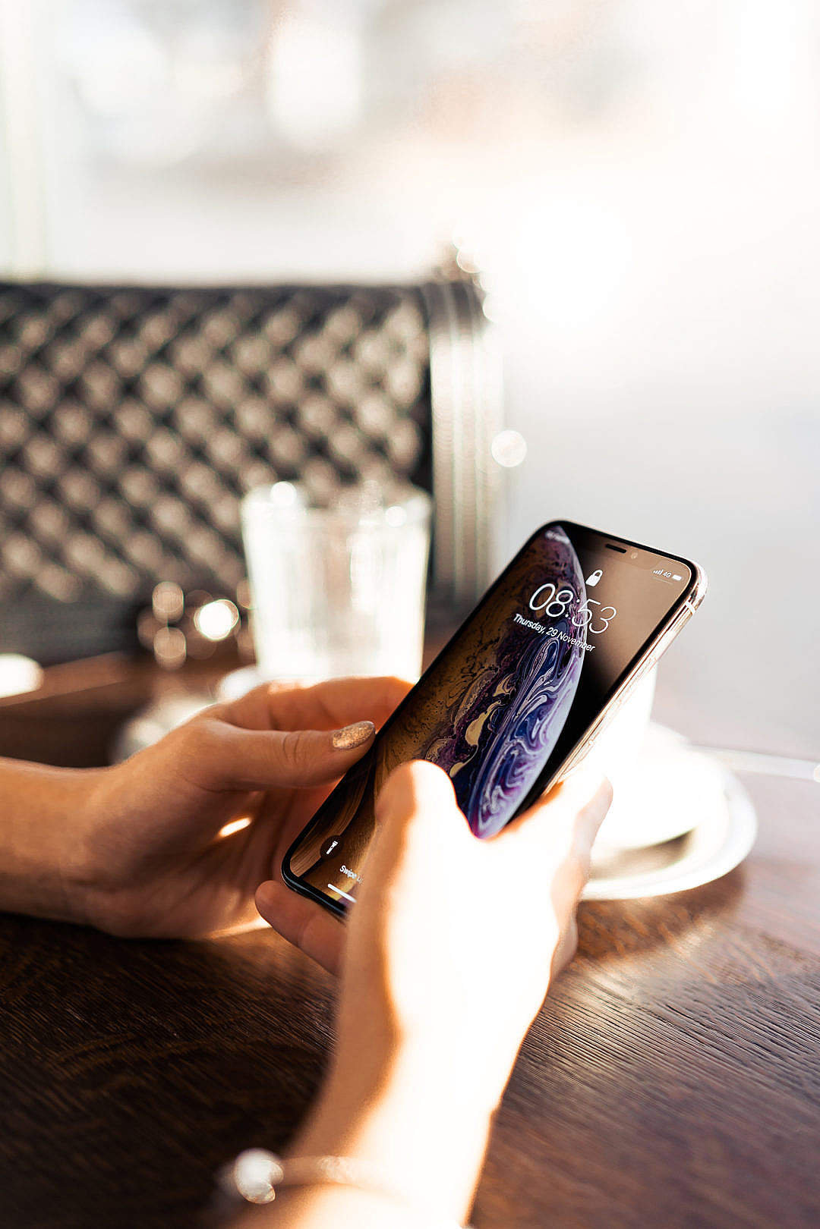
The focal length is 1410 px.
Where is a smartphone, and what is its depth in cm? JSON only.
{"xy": [510, 691], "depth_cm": 43.0}
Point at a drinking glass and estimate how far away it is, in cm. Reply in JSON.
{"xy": [339, 580], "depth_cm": 63.3}
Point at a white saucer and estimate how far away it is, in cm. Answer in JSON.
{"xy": [684, 850], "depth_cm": 47.5}
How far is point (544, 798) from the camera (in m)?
0.401
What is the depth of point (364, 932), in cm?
35.8
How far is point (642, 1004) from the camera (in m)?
0.405
